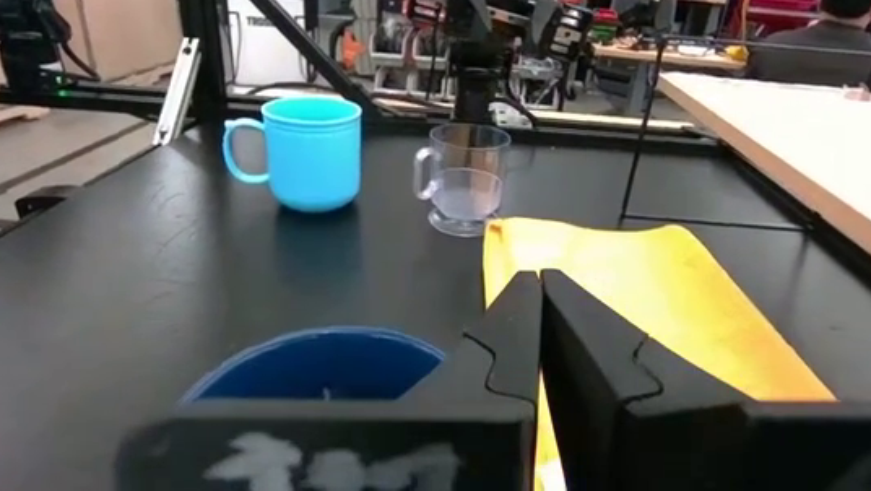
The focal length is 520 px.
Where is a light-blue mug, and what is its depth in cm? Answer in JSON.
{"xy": [307, 126], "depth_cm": 44.9}
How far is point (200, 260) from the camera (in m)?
0.407
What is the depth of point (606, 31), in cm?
291.9
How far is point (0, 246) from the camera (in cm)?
40.2
